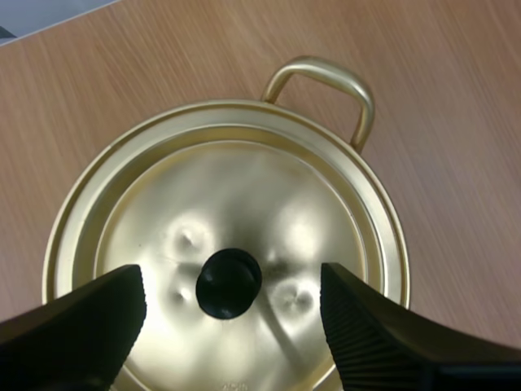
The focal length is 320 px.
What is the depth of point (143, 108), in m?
0.229
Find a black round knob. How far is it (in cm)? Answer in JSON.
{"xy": [230, 277], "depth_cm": 12.3}
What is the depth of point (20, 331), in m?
0.066
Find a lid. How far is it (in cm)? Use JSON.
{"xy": [245, 178], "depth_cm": 16.2}
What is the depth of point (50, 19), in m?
0.279
